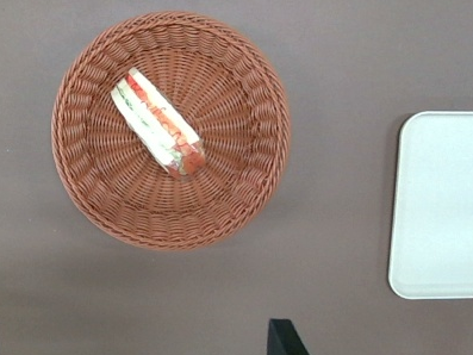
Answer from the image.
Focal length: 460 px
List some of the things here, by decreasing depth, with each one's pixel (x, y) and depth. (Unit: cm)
- brown wicker basket: [217, 79]; 59.9 cm
- packaged bread: [175, 145]; 49.9 cm

